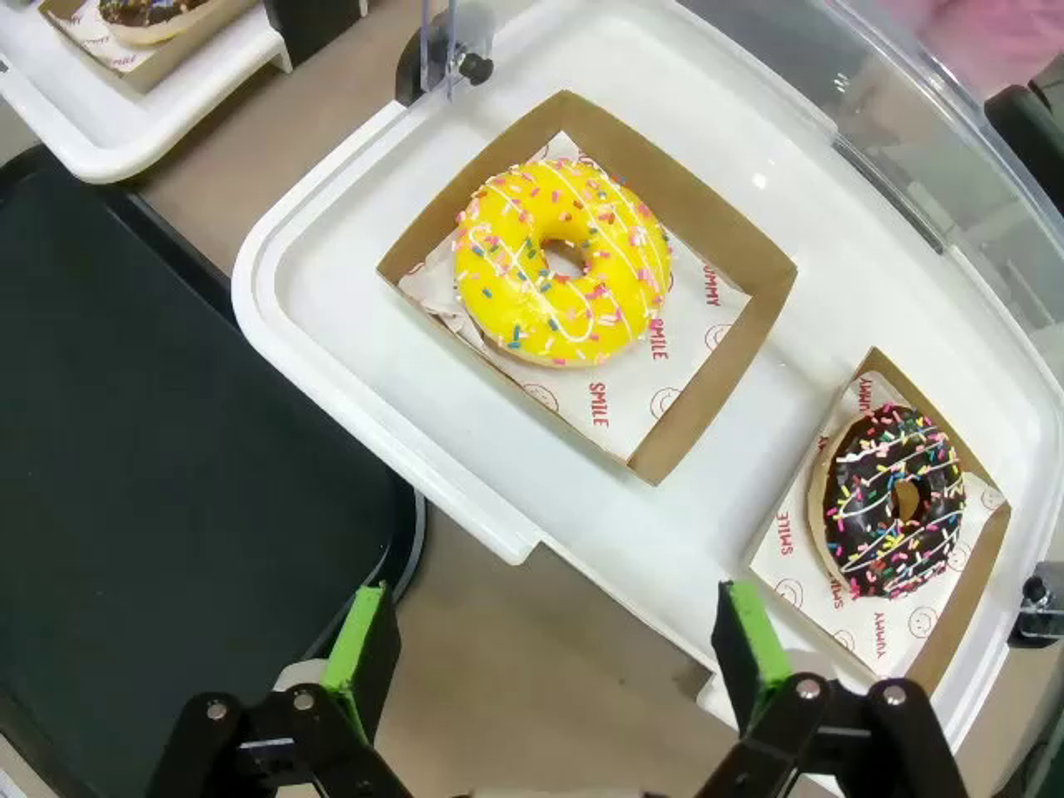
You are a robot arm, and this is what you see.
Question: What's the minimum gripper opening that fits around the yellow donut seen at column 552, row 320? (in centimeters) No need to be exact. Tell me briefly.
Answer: Around 9cm across.

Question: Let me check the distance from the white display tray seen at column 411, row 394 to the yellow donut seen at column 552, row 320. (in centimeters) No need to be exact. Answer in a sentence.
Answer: I get 7cm.

